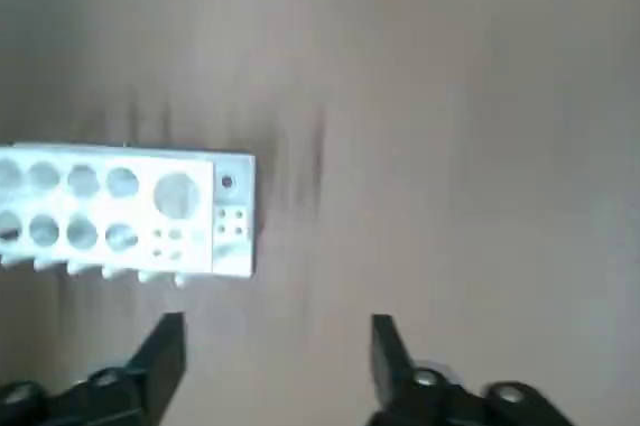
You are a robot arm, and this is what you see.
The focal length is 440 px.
The left/right displacement of the white perforated rack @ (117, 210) relative to the tool tip is 110 mm to the left.
Per the wrist feed, pointing the jaws at the white perforated rack needs a move up.
